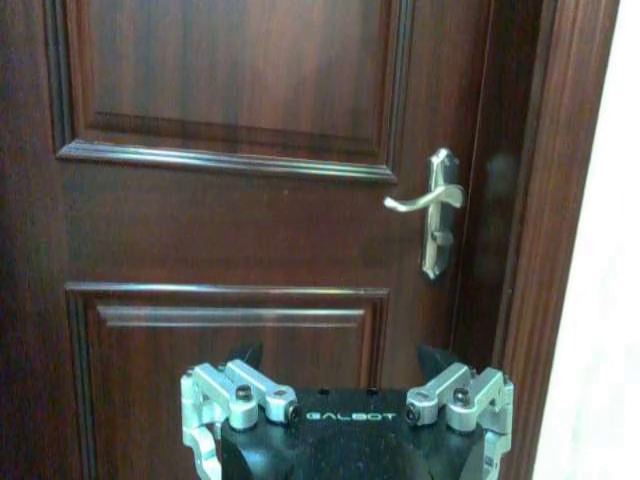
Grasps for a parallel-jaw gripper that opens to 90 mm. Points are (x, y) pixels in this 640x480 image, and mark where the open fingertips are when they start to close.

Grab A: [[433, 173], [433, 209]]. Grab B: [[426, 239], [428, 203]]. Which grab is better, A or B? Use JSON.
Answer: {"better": "A", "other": "finger_hits_object"}

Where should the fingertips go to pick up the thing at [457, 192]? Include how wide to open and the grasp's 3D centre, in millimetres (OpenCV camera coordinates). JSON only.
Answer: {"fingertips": [[417, 180], [417, 213]], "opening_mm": 37, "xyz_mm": [137, -52, 485]}

